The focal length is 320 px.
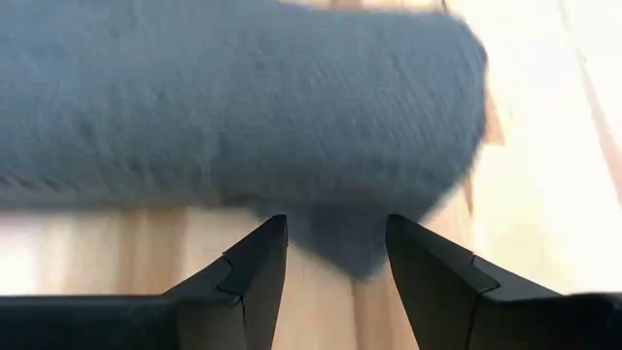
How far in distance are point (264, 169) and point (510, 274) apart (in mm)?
63

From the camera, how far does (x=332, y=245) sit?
0.120 meters

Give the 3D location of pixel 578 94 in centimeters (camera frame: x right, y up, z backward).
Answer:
(14.7, 4.5, -17.1)

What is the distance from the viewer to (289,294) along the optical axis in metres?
0.124

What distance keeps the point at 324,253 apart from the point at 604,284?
128 mm

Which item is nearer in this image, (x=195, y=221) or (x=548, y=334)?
(x=548, y=334)

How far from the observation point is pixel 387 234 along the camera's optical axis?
10.4 centimetres

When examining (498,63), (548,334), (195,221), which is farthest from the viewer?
(498,63)

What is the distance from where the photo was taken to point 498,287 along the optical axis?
0.060m

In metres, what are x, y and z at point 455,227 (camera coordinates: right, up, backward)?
(0.065, -0.023, -0.141)

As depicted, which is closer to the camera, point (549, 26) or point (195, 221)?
point (195, 221)

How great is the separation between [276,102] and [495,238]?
0.389ft

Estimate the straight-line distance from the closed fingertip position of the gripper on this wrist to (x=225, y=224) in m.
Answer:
0.045

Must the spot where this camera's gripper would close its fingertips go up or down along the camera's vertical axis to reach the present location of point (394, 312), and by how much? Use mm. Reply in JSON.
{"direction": "down", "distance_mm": 36}

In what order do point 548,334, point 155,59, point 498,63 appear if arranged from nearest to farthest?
point 548,334 → point 155,59 → point 498,63

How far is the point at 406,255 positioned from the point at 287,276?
0.055m

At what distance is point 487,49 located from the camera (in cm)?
17.4

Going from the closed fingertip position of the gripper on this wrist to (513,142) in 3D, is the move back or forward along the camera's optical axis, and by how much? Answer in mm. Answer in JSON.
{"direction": "forward", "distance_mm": 48}

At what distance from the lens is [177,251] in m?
0.119

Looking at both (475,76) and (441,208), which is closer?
(475,76)

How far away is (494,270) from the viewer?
6.7 centimetres

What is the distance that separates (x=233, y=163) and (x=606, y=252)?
0.172 meters

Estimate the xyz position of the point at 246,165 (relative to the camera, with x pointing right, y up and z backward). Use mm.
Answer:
(-18, 3, -87)

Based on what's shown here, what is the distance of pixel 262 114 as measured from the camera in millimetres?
82

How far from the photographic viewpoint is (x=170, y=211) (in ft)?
0.385

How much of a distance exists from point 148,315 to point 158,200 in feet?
0.250

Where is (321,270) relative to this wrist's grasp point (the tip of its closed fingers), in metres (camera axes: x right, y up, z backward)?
(-0.006, -0.019, -0.018)
